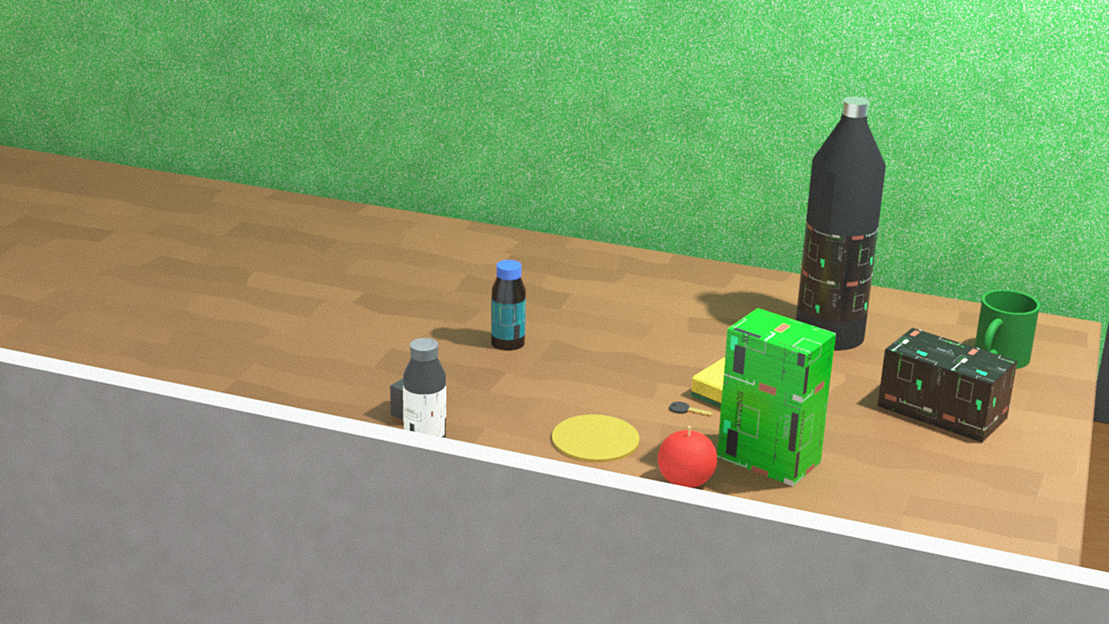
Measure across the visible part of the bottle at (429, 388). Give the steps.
True size ≈ 4.5 cm
Edges: (403, 388), (445, 388)
Size in pixels = 445 − 403 = 42 px
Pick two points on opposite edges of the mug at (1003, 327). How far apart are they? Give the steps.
True size ≈ 6.7 cm
Edges: (978, 323), (1034, 333)
Size in pixels = √((1034 − 978)² + (333 − 323)²) = 57 px
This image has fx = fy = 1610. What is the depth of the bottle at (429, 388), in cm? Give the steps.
Depth = focal length × true size / size in pixels = 1610 × 4.5 / 42 = 172.5 cm
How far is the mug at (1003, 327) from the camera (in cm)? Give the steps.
Depth = focal length × true size / size in pixels = 1610 × 6.7 / 57 = 189.2 cm
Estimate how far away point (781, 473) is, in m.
1.721
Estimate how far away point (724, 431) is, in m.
1.749
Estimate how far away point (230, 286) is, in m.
2.126
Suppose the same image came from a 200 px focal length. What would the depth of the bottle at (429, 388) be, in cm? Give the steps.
Depth = focal length × true size / size in pixels = 200 × 4.5 / 42 = 21.4 cm
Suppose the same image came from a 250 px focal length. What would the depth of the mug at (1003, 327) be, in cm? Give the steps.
Depth = focal length × true size / size in pixels = 250 × 6.7 / 57 = 29.4 cm
